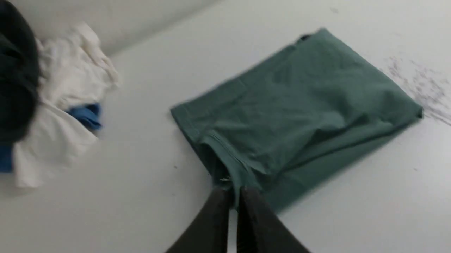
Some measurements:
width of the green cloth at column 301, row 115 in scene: 31.5 cm
